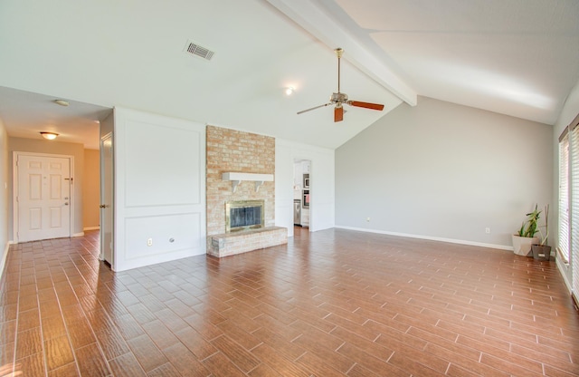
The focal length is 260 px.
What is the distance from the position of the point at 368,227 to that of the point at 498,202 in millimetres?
3141

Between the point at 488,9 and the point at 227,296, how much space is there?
3836 millimetres

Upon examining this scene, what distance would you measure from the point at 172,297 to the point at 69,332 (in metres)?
0.96

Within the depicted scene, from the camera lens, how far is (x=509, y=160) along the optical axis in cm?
553

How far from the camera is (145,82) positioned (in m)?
3.69

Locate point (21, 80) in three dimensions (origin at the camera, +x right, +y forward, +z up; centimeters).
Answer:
(-327, 313, 132)

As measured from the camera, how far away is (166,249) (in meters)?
4.67

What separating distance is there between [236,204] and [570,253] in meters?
5.33

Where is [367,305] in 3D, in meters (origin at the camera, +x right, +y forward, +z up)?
(0.89, 2.93, -1.33)

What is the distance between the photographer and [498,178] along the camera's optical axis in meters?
5.66

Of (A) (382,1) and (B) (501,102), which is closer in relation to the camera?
(A) (382,1)

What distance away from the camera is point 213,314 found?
2.70m

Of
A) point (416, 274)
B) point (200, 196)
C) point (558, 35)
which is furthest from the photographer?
point (200, 196)

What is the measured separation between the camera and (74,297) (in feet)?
10.3

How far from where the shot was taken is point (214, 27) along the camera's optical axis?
3.09 meters

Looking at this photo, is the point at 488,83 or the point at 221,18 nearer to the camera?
the point at 221,18

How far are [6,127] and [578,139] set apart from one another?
30.9 feet

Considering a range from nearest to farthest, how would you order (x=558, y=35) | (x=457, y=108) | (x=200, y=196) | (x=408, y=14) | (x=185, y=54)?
1. (x=558, y=35)
2. (x=408, y=14)
3. (x=185, y=54)
4. (x=200, y=196)
5. (x=457, y=108)

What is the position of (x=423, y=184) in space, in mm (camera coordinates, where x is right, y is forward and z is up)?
(3496, 6695, 106)

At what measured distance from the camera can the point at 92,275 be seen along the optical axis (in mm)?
3912

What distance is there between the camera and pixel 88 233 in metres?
7.48

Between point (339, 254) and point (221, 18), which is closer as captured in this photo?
point (221, 18)

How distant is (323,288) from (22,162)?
304 inches
